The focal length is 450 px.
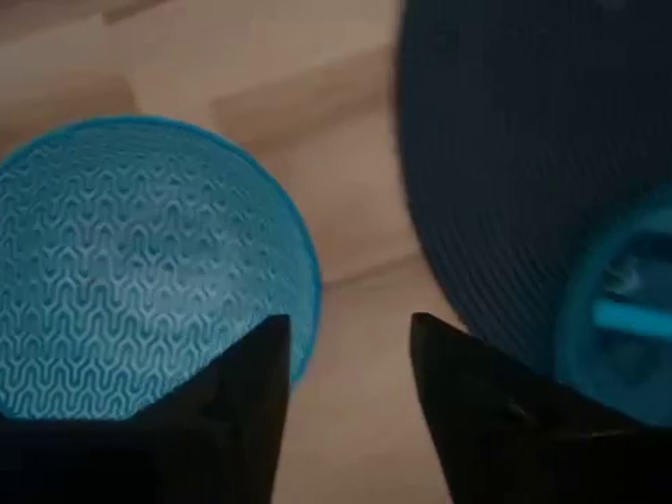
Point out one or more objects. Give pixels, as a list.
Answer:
- bowl [130,273]

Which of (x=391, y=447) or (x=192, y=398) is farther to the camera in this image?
(x=391, y=447)

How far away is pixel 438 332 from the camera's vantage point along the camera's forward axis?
9.2 cm

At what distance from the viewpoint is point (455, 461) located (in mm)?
82

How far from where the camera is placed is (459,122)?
0.205m

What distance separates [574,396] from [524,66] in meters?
0.179

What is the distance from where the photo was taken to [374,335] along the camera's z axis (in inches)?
8.64

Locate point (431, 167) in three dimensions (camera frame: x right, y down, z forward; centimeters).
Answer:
(4.3, -3.8, 20.7)

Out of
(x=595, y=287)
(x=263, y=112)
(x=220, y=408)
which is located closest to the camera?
(x=220, y=408)

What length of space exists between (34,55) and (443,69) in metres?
0.169

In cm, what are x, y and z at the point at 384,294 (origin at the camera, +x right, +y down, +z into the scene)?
(2.3, 2.0, 21.6)

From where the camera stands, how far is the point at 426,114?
202 mm

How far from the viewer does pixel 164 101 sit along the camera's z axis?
0.610 feet

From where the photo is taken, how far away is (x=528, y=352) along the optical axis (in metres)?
0.230

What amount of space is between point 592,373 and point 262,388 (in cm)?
22.3

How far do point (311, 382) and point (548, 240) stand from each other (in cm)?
13.3

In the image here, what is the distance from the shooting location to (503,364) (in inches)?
3.04

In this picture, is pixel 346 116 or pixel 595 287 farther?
pixel 595 287
